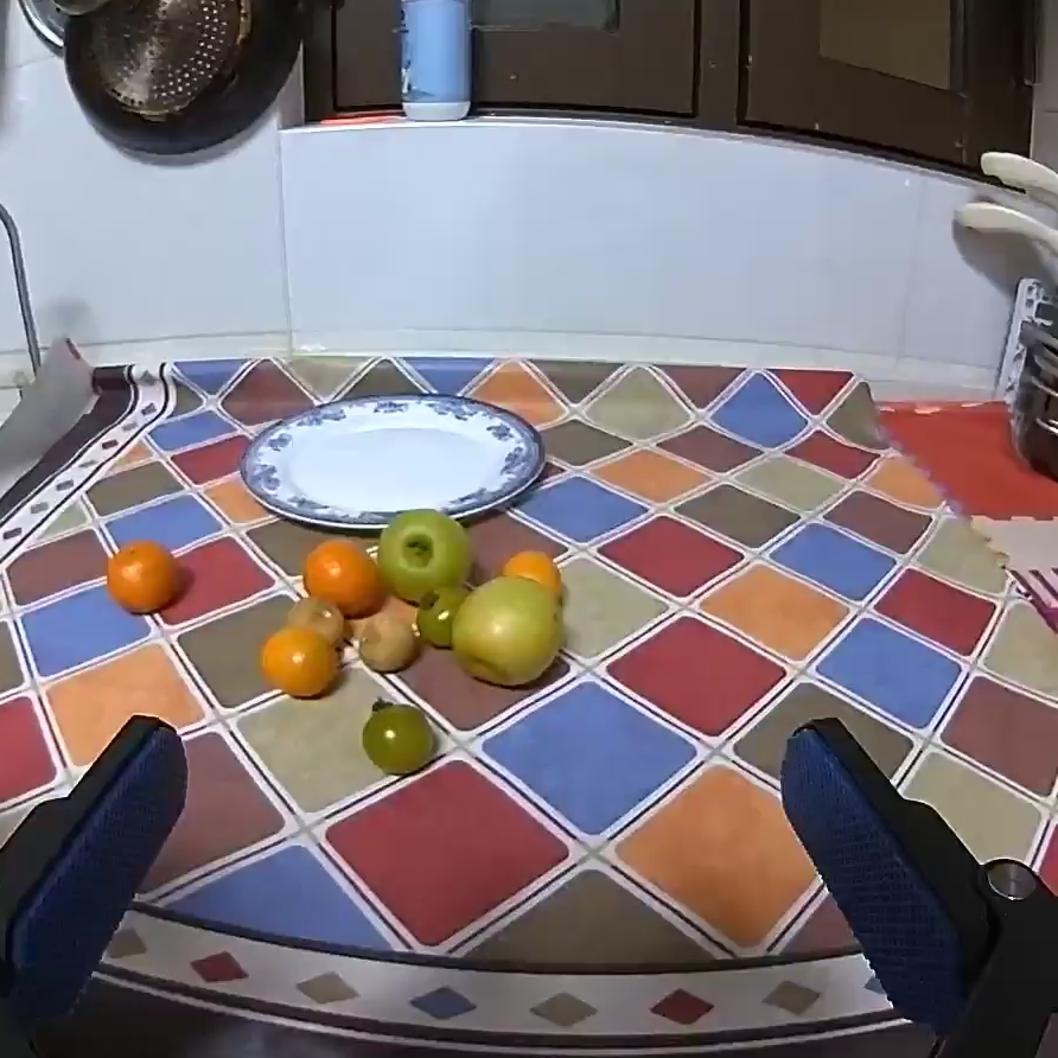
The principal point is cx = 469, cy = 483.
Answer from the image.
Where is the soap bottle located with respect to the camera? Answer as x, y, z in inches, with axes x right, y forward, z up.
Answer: (-1.6, 20.5, 15.4)
